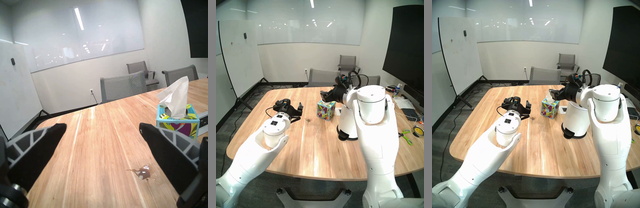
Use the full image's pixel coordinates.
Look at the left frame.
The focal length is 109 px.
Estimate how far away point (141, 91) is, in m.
1.048
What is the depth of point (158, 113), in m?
0.326
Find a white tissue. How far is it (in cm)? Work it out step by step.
Pixel: (175, 97)
Endpoints: (169, 85), (186, 108)
Apparent size = √((186 − 169)² + (108 − 85)²) = 29 px
Actual size ≈ 7.8 cm
Depth = focal length × actual size ÷ apparent size = 109 × 7.8 ÷ 29 = 29.3 cm
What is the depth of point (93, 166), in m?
0.337
